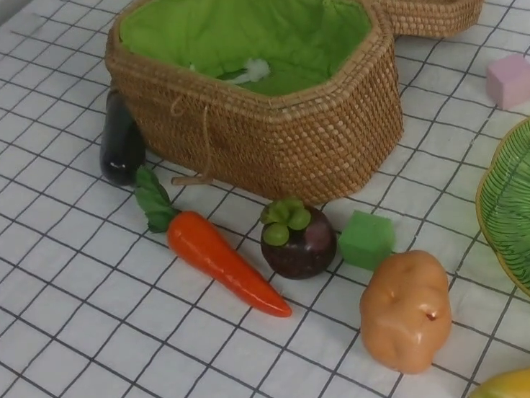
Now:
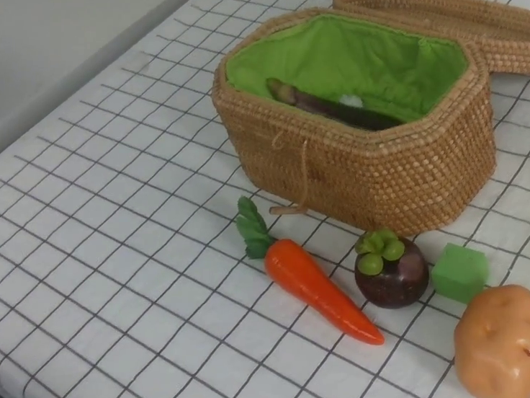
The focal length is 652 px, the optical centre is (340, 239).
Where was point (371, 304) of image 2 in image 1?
[278, 276]
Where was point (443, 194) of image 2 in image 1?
[349, 160]
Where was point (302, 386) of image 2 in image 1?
[207, 364]
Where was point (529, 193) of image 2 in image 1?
[435, 158]
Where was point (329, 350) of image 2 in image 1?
[236, 325]
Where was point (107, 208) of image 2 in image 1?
out of view
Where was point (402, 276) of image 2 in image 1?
[309, 246]
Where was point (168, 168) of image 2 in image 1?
[63, 138]
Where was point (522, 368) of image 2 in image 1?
[424, 333]
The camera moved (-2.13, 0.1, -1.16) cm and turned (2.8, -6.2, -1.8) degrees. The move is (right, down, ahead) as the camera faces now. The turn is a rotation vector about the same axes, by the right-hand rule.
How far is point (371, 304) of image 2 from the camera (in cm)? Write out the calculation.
In image 1: (278, 276)
Lens distortion: small
With the camera's turn undone = (278, 276) rotated by (-2.8, 6.2, 1.8) degrees = (347, 307)
Disparity in x = 347 - 371 = -24 px
Pixels from centre = 347 - 340 = 7 px
Depth = (focal length × move right - pixels from centre × move ahead) / disparity = (652 × (-2.13) - 7 × (-1.16)) / (-24) = (-1388.76 - (-8.12)) / (-24) = -1380.64 / (-24) = 57.5 cm
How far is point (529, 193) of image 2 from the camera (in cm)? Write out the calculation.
In image 1: (435, 158)
Lens distortion: small
With the camera's turn undone = (435, 158) rotated by (-2.8, 6.2, 1.8) degrees = (510, 193)
Disparity in x = 510 - 529 = -19 px
Pixels from centre = 510 - 340 = 170 px
Depth = (focal length × move right - pixels from centre × move ahead) / disparity = (652 × (-2.13) - 170 × (-1.16)) / (-19) = (-1388.76 - (-197.2)) / (-19) = -1191.56 / (-19) = 62.7 cm
